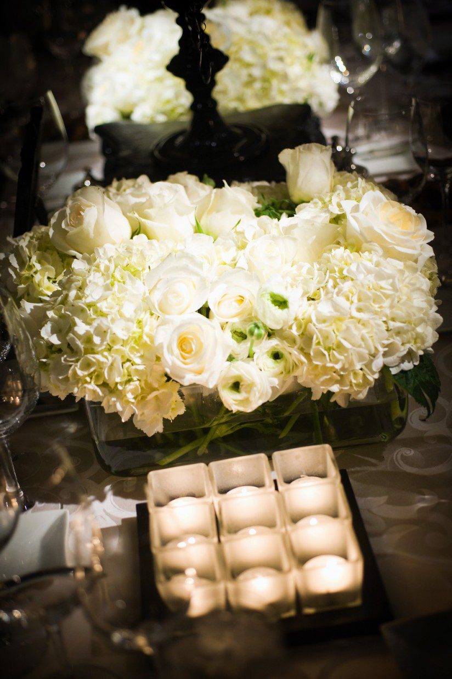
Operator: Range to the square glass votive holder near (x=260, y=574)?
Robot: 75.0 centimeters from the camera.
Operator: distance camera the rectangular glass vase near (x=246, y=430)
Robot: The depth is 93.6 centimeters.
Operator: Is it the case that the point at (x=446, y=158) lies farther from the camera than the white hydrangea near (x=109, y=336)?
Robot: Yep
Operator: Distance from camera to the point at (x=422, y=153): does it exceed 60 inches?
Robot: Nope
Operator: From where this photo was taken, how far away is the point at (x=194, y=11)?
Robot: That's 119.4 centimeters.
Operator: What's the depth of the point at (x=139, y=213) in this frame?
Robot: It's 92.3 centimeters away.
